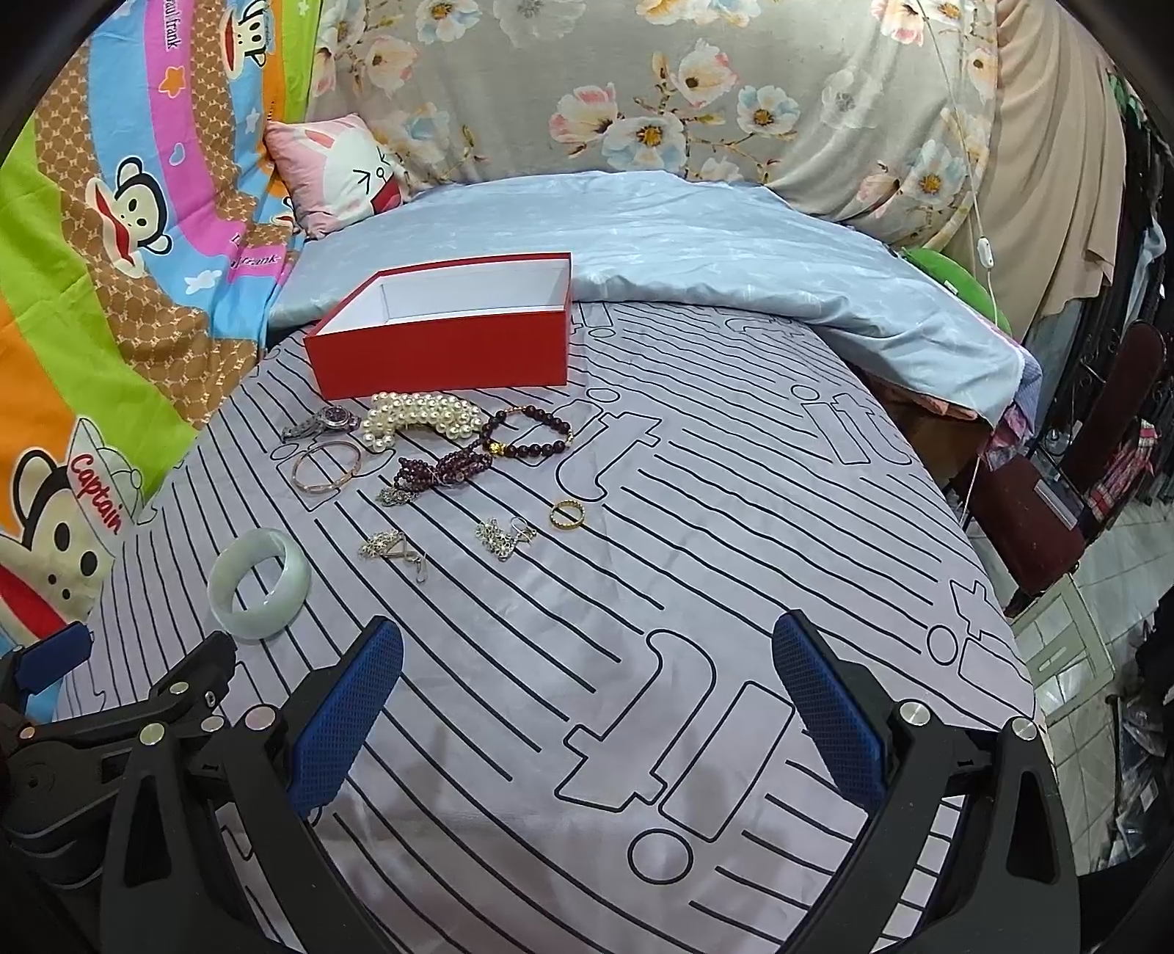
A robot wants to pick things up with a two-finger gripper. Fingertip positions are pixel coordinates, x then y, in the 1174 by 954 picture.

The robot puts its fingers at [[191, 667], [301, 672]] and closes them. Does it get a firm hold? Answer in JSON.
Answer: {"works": false, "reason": "misses"}

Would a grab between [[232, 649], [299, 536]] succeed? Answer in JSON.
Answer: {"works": true}

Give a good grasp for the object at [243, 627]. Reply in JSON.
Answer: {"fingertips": [[216, 638], [310, 539]]}

